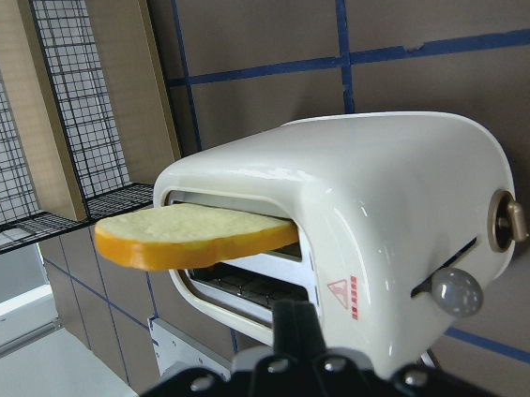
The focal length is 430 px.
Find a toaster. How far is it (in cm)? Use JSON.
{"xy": [396, 198], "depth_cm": 21.7}
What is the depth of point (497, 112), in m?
0.296
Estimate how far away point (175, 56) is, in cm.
55.0
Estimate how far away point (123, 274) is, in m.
0.903
